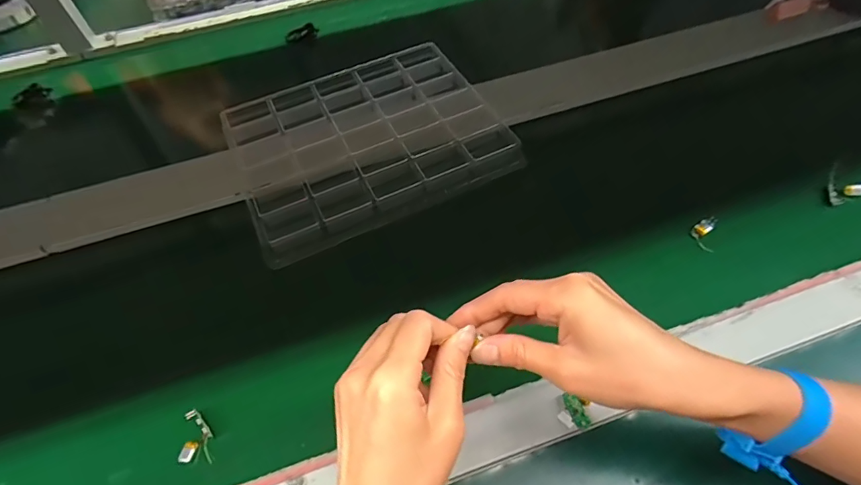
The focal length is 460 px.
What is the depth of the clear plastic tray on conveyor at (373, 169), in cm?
55.1
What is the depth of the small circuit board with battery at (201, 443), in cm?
37.7
